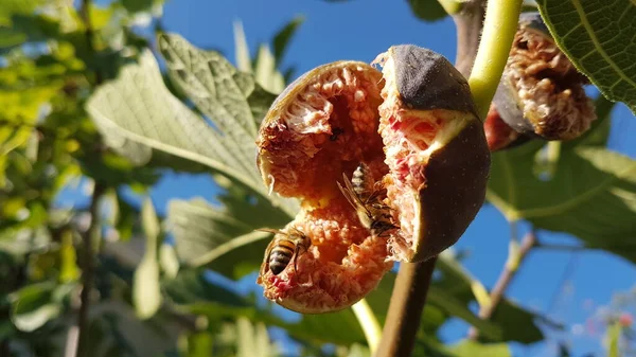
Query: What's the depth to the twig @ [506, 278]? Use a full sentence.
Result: In this image, the depth of the twig @ [506, 278] is roughly 13.1 inches.
